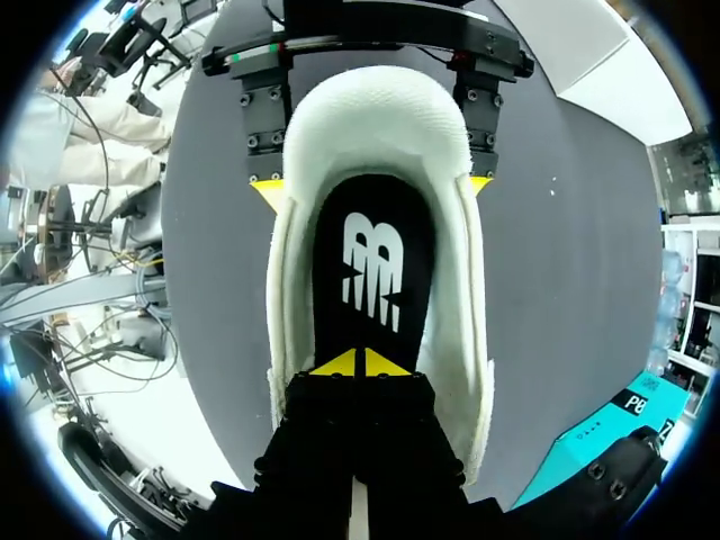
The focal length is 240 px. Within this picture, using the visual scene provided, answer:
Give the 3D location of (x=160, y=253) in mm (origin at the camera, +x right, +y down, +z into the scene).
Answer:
(-788, -42, 694)

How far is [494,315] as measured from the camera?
15.5 centimetres

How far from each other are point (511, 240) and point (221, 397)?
28.2 centimetres

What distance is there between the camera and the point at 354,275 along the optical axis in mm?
111

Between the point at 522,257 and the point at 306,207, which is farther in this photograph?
the point at 522,257

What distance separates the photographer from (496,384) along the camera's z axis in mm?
159

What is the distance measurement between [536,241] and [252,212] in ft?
0.716

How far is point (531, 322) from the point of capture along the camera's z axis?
15.5 cm

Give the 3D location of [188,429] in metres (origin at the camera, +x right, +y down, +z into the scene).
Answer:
(-1.038, 0.994, 0.887)

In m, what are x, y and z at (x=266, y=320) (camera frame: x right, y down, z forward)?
(-0.069, 0.041, 0.162)

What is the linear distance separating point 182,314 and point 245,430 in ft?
0.414

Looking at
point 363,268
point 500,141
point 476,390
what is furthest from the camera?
point 500,141

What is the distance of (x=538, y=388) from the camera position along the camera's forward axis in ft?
0.518

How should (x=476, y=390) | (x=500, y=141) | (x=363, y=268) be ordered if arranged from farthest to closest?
(x=500, y=141)
(x=363, y=268)
(x=476, y=390)

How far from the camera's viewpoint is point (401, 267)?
0.107 metres

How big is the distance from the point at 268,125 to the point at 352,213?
0.056 meters

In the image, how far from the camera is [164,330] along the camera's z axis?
62.2 cm

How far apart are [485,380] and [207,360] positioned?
210mm

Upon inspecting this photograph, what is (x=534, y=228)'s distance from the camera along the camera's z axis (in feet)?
0.493

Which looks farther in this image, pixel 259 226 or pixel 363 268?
pixel 259 226

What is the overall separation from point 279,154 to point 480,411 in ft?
0.427

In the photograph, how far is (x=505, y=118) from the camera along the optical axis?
0.146 meters

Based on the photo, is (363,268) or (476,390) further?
(363,268)
